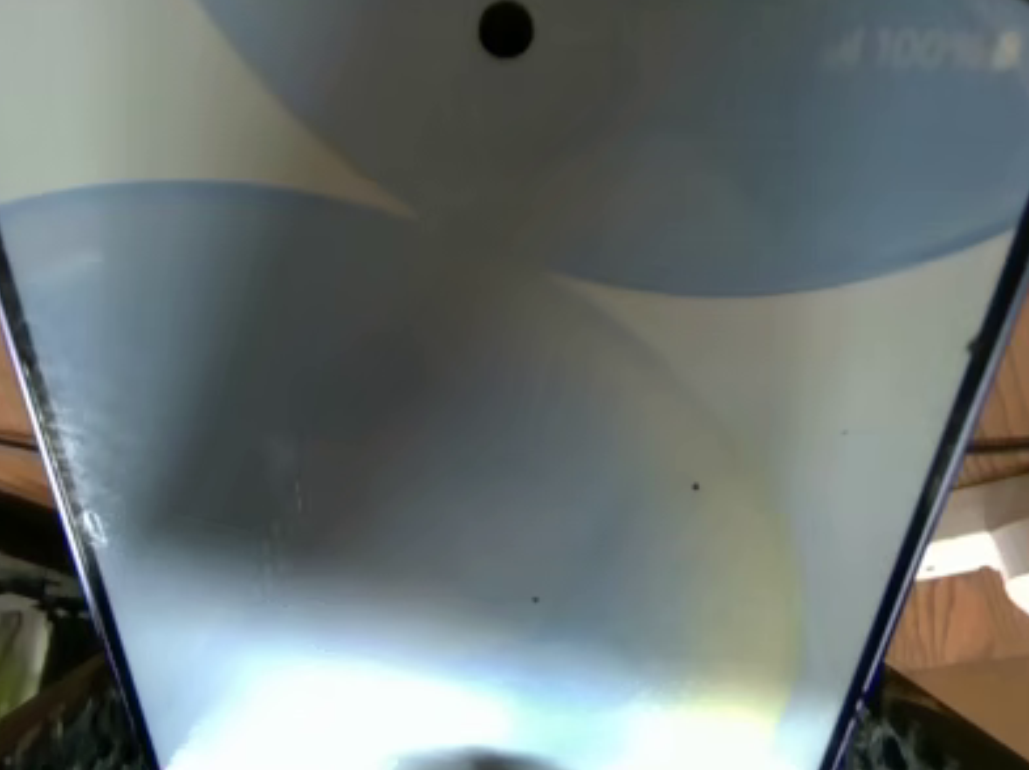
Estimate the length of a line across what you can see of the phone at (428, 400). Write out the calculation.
Actual size ≈ 7.7 cm
Edges: (26, 397), (977, 406)
Apparent size = √((977 - 26)² + (406 - 397)²) = 951 px
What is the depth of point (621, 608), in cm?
7.7
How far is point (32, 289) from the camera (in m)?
0.065
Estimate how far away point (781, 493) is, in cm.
7.1
